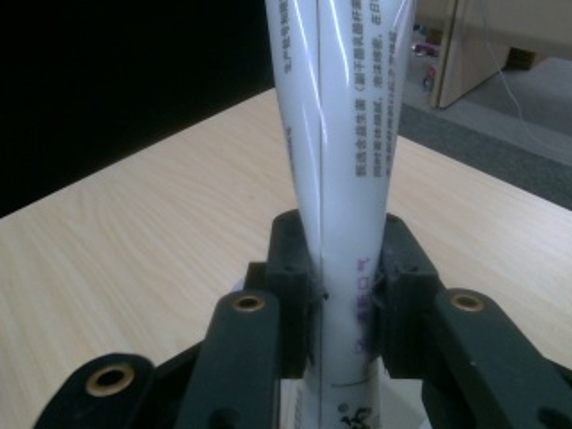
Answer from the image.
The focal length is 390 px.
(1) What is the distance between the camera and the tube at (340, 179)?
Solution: Around 0.078 m.
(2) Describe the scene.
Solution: A black gripper holds a shiny white tube with printed Chinese text upright between its jaws. Behind it is a light wood-grain tabletop, with a grey floor and some furniture visible at the upper right.
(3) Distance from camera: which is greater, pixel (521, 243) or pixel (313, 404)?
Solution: Pixel (521, 243).
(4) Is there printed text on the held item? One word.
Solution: Yes
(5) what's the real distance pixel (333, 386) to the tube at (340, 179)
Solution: Around 0.046 m, point to point.
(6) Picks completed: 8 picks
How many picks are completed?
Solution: 8 picks have been completed.
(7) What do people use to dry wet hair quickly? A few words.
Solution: A hair dryer
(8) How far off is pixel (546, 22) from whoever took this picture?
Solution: I'd estimate 1.243 m.
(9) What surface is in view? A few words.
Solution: A light wood-grain tabletop
